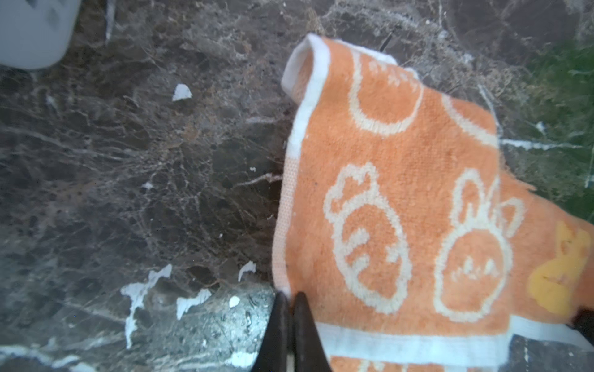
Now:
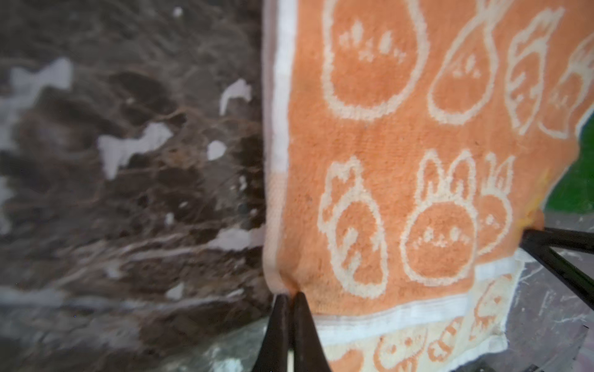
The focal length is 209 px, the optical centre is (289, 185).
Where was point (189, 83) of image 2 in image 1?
[222, 267]
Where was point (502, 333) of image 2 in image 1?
out of view
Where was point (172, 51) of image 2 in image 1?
[216, 253]
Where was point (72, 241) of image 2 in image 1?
[154, 354]
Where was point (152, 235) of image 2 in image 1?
[193, 353]
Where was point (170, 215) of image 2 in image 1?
[204, 341]
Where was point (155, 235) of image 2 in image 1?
[195, 353]
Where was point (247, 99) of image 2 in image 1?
[253, 271]
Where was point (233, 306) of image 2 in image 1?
out of view
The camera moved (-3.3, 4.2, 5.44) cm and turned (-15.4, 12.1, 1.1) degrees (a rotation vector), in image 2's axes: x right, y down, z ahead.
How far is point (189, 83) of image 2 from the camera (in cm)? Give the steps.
Same point in image 1: (222, 267)
Lens distortion: small, but non-square pixels can throw off triangulation
Depth ≈ 6.4 cm
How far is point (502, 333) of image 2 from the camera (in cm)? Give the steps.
Same point in image 1: out of view, so can't triangulate
Depth ≈ 22.0 cm
